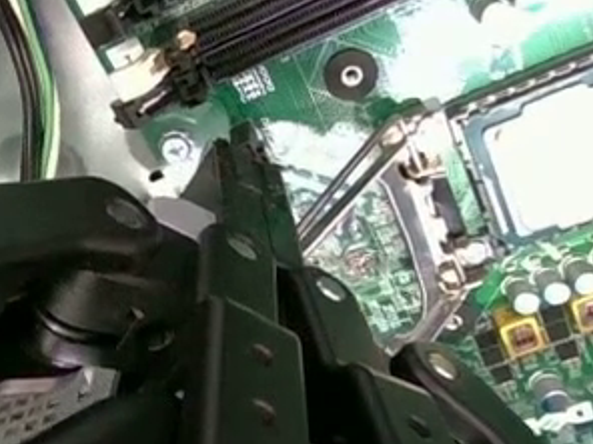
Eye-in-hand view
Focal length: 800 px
Q: What's the camera depth reading for the cpu in centimeters?
A: The camera is separated from the cpu by 18.8 cm.
